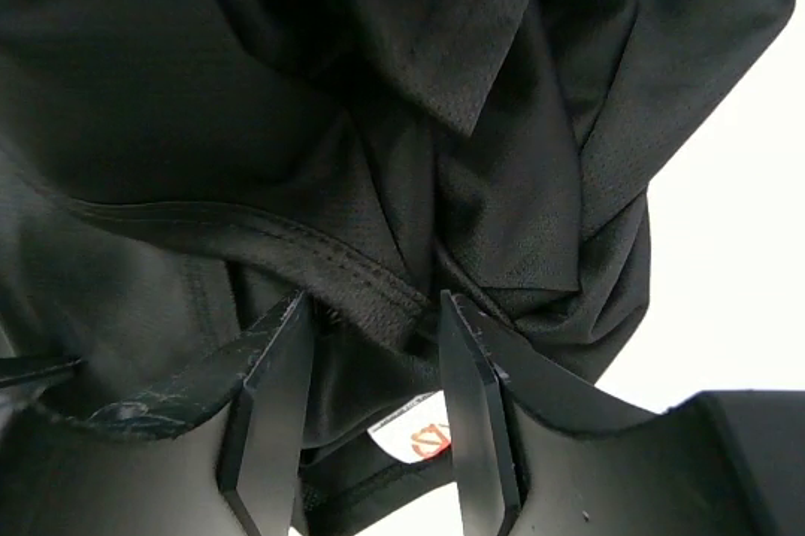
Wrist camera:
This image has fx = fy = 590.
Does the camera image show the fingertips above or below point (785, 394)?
Above.

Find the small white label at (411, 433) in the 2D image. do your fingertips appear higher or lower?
Higher.

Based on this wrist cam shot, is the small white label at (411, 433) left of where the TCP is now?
No.

